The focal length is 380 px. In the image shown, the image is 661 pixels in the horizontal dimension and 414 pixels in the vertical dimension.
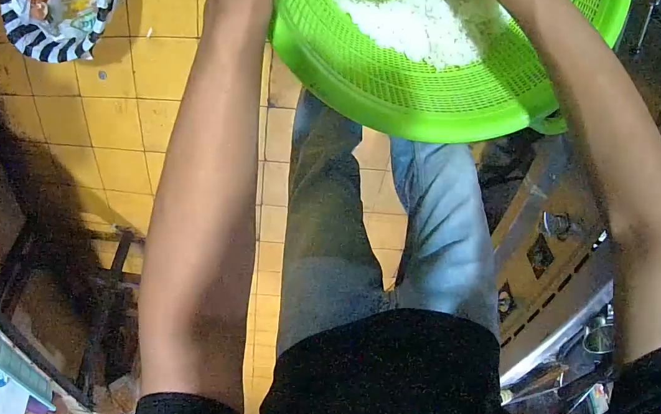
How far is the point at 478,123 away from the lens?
34.7cm

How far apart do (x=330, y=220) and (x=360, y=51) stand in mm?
318

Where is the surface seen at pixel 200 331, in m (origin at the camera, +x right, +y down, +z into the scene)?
(-0.077, 0.078, 0.217)

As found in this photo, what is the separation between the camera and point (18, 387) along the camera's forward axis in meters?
0.555

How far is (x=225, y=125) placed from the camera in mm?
218

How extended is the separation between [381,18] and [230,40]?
0.820 feet

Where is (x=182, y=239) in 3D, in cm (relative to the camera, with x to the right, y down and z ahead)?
(-8.8, 2.1, 21.7)

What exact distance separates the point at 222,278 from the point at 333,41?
254 mm

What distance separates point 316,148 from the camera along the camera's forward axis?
27.80 inches

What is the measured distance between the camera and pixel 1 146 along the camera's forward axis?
3.137ft

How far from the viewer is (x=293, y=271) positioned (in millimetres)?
604

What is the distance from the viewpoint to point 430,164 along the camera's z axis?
0.685m

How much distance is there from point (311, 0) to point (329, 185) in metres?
0.364

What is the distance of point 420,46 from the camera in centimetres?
39.8

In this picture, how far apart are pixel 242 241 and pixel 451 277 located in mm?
381

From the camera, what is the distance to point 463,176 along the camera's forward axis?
62.7cm

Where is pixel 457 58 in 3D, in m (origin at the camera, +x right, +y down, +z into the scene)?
(0.147, -0.162, 0.392)
